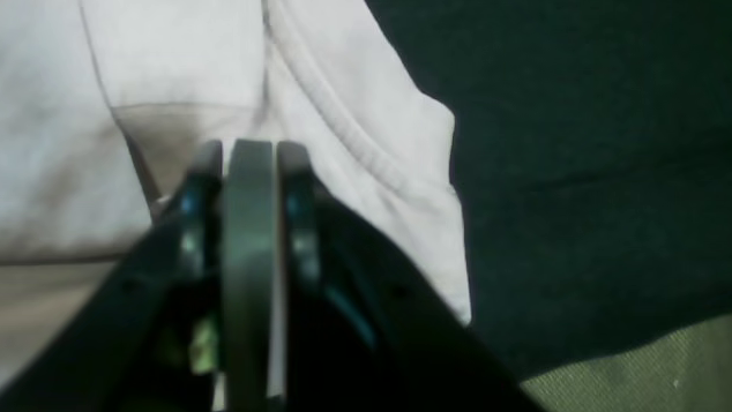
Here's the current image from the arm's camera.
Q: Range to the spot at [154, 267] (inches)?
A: Somewhere near 3.3 inches.
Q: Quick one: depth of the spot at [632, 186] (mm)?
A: Roughly 208 millimeters from the viewpoint.
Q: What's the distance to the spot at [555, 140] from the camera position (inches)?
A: Maybe 8.0 inches.
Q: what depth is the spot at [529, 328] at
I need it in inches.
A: Close to 8.1 inches.
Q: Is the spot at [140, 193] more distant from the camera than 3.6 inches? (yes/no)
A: Yes.
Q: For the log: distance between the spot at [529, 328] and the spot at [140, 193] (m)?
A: It comes to 0.125 meters.
